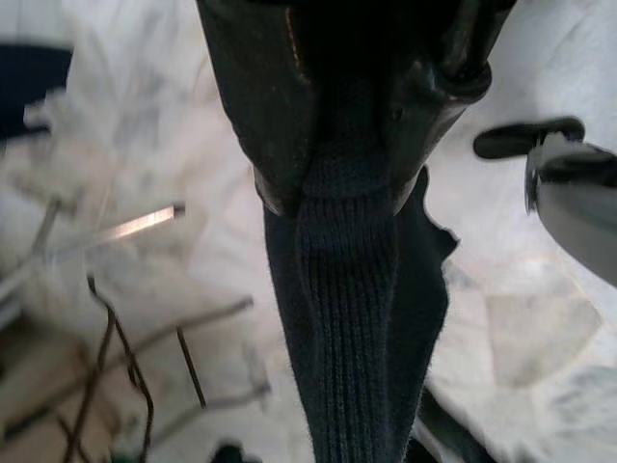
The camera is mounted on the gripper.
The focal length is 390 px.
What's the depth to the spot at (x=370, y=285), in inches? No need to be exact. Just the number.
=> 3
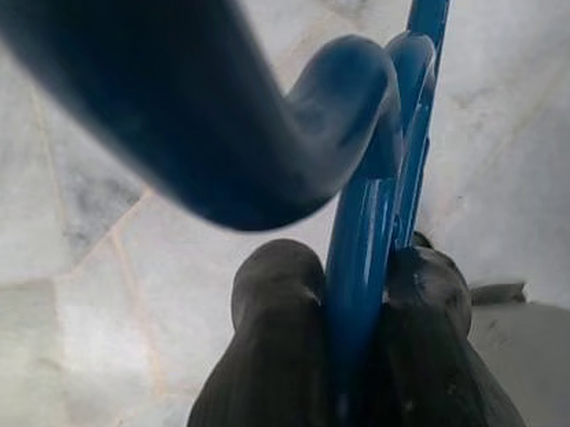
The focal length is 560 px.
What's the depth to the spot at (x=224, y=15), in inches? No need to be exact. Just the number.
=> 3
